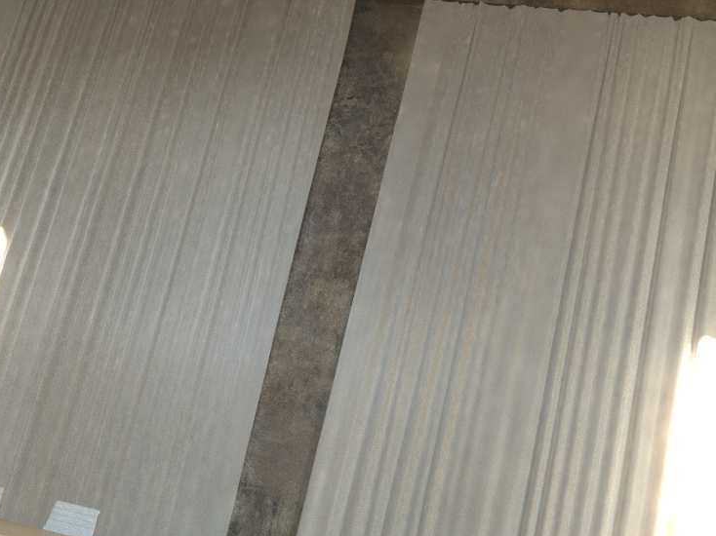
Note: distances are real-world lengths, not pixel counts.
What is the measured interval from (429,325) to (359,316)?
894mm

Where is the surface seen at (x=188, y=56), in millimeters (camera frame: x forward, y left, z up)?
(12682, 2454, 3052)

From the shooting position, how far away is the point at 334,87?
12127 millimetres

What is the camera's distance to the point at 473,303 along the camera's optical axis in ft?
34.9

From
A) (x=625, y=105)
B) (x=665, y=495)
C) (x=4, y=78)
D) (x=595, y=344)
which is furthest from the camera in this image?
(x=4, y=78)

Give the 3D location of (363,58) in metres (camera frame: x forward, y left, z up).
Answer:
(12.38, -0.07, 2.92)

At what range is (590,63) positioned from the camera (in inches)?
456

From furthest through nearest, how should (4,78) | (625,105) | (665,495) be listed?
1. (4,78)
2. (625,105)
3. (665,495)

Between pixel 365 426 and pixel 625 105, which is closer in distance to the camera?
pixel 365 426

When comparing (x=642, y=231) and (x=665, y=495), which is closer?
(x=665, y=495)

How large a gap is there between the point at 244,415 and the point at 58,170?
465 centimetres

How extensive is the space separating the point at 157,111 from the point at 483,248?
5104 millimetres

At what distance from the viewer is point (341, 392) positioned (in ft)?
34.6

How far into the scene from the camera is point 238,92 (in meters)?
12.3

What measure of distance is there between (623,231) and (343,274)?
354 centimetres

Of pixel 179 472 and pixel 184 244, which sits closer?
pixel 179 472

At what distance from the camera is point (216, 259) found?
37.6 feet

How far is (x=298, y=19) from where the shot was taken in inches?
497

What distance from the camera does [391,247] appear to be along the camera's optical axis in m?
11.1

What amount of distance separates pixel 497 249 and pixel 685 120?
9.37ft

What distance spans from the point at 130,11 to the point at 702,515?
10471mm

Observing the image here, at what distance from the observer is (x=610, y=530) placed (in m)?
9.58

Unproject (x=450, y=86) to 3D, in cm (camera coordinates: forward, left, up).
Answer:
(1179, -123, 241)
